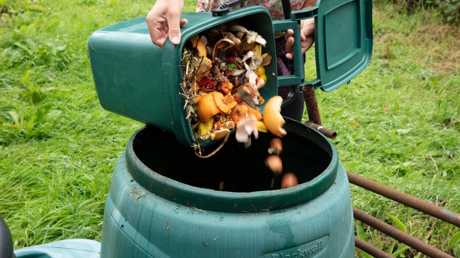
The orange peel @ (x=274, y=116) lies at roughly 142cm from the camera.
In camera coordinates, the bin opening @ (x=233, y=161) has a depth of 164cm.
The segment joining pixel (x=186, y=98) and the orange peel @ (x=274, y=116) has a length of 23cm.
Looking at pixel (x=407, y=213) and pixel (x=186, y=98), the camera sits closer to pixel (x=186, y=98).
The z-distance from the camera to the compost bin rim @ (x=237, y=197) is 120cm.
